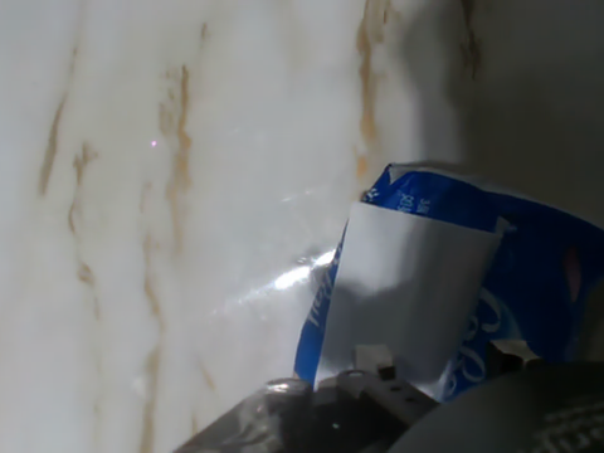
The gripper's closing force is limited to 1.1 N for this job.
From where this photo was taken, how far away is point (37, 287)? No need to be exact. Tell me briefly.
Point (37, 287) has a depth from the camera of 0.29 m.

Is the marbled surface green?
No

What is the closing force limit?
1.1 N

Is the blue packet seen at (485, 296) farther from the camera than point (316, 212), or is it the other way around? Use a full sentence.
In terms of distance to the camera, between the blue packet seen at (485, 296) and point (316, 212) the larger belongs to point (316, 212).

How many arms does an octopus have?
Eight

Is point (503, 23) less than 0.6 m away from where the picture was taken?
yes

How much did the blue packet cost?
Can't tell from the photo

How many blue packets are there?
One

